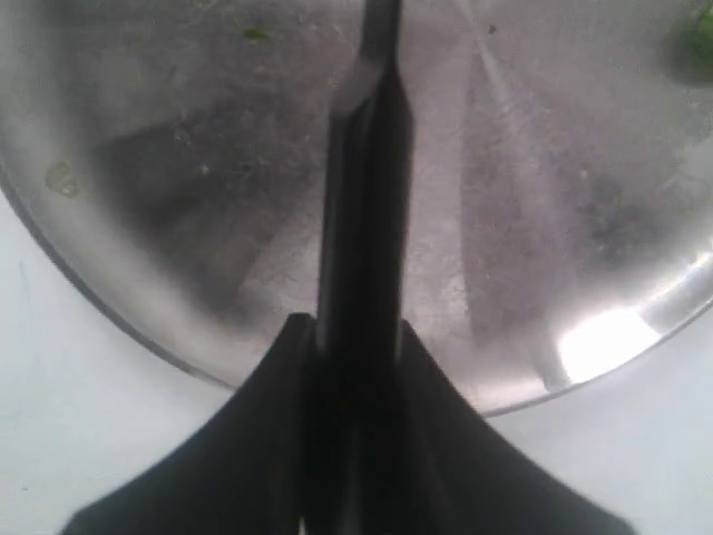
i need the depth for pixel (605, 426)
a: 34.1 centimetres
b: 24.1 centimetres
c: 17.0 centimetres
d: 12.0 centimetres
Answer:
b
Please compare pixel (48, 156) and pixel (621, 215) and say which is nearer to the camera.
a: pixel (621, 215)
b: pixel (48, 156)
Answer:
b
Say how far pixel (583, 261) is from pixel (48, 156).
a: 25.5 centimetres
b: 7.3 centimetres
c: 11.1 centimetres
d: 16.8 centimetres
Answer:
d
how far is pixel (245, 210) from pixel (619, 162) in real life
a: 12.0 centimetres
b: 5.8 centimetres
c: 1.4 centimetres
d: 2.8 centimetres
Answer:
a
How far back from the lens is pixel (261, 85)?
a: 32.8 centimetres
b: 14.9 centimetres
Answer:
b
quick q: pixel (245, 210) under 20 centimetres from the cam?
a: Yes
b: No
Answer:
a
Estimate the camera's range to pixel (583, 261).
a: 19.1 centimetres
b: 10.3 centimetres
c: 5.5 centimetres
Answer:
a
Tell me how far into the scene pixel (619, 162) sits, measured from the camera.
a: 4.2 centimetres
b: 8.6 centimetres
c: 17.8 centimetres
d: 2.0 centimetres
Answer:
c
